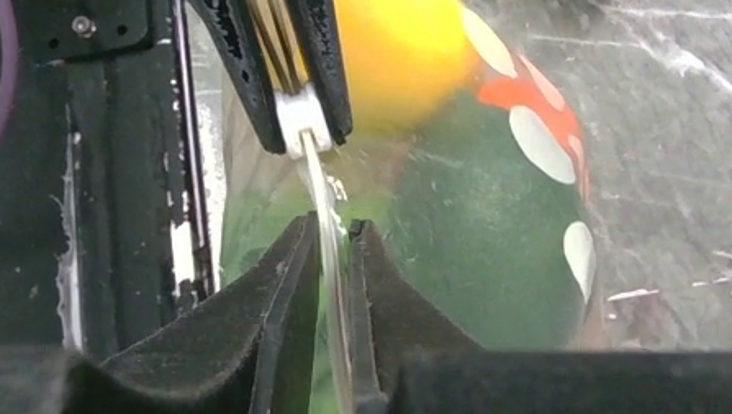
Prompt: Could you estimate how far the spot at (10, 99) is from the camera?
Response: 0.335 m.

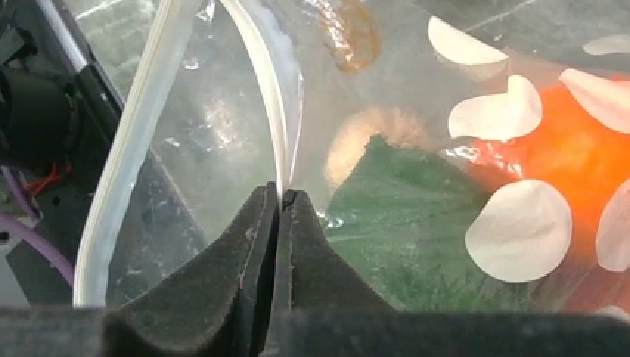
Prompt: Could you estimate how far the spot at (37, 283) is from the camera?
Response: 0.430 m.

